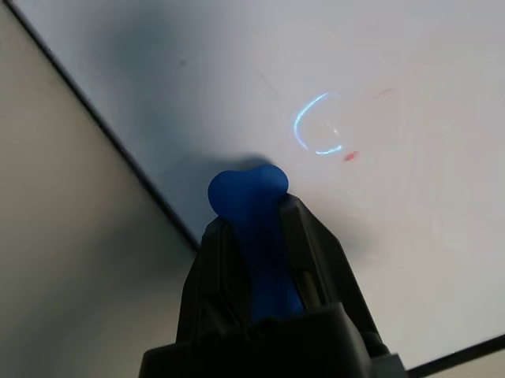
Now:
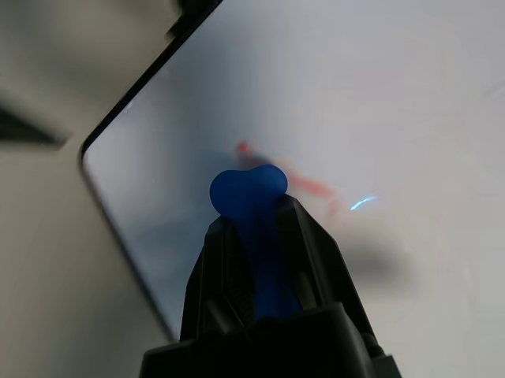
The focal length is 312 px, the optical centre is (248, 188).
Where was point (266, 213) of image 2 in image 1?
moved
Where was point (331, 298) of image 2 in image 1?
on the gripper
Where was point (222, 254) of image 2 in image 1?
on the gripper
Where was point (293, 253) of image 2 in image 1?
on the gripper
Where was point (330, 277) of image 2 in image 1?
on the gripper
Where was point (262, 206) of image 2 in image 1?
moved
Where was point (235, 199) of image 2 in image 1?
moved
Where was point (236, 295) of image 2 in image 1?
on the gripper
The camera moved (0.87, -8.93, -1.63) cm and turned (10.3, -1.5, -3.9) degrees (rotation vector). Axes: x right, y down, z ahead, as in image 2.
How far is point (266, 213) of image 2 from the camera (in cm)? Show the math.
Same point in image 1: it moved, so can't triangulate
Depth ≈ 12.0 cm
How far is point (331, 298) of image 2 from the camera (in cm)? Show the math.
Same point in image 1: it moves with the camera, so can't triangulate
Depth ≈ 8.0 cm
